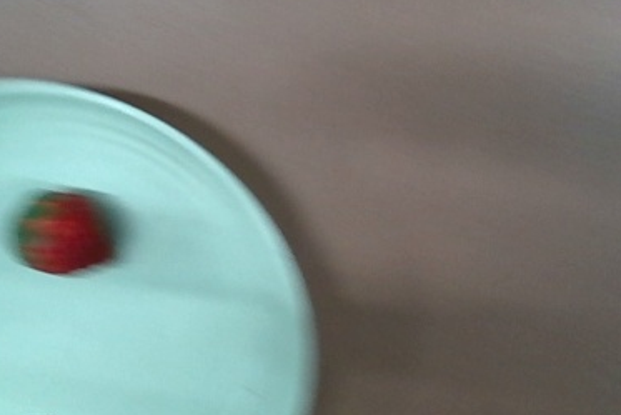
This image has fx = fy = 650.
gripper opening for the small red strawberry - 0.031 m.
camera-to-mint-green plate distance - 0.264 m.
